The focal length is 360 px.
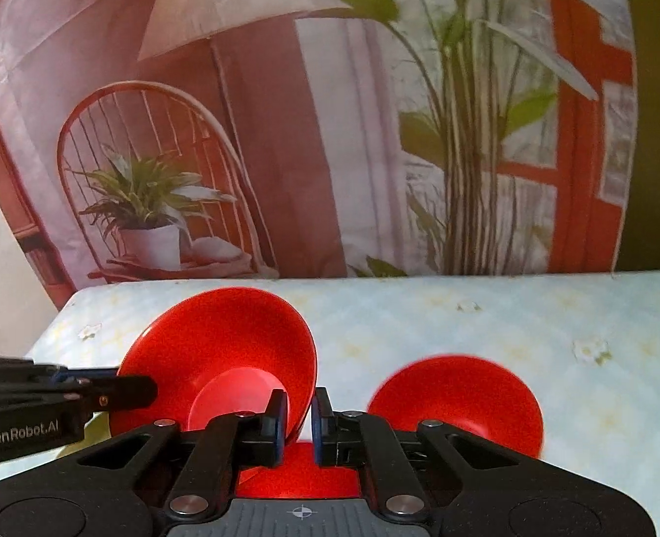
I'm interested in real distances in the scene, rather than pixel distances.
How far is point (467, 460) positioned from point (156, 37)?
534 mm

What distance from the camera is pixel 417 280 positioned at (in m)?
0.436

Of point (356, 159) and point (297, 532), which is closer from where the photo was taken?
point (297, 532)

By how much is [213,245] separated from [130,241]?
182 mm

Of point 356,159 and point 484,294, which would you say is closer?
point 484,294

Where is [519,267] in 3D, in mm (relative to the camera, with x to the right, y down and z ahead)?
(248, -7, 439)

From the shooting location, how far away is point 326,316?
39.5cm

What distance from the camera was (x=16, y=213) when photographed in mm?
641

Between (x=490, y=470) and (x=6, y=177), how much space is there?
3.143ft

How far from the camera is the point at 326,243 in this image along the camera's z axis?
523 millimetres

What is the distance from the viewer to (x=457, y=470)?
6.3cm

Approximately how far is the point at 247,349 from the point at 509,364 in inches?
9.11

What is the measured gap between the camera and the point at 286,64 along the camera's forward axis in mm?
382

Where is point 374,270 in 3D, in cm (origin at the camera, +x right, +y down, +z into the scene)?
(6.4, 0.3, 52.6)

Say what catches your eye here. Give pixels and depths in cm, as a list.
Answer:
- red bowl (217, 345): 19.5 cm

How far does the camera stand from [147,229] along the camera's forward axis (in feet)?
1.887

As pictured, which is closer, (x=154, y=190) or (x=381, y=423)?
(x=381, y=423)

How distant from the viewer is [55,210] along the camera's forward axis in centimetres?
60.7
